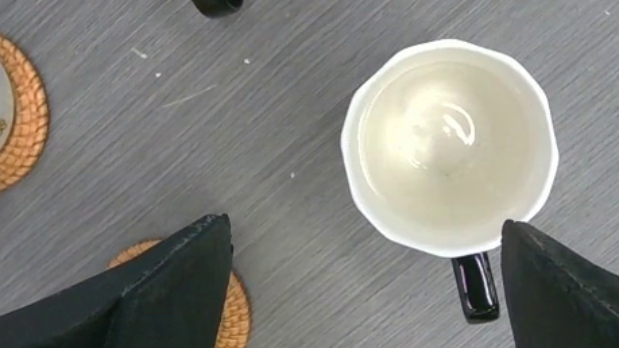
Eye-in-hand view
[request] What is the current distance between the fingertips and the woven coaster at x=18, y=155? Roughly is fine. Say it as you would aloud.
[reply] twelve inches
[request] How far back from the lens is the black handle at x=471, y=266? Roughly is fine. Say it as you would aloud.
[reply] nine inches
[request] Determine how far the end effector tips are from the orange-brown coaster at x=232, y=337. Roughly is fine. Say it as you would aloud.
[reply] nine inches
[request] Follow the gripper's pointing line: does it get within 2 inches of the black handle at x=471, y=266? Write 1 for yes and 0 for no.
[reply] 0
